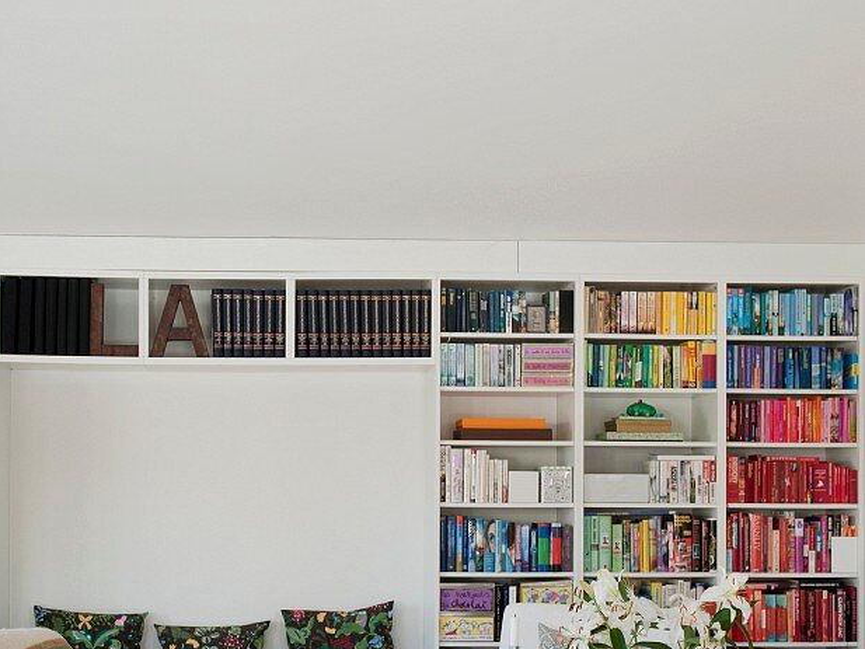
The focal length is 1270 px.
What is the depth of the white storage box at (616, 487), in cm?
605.5
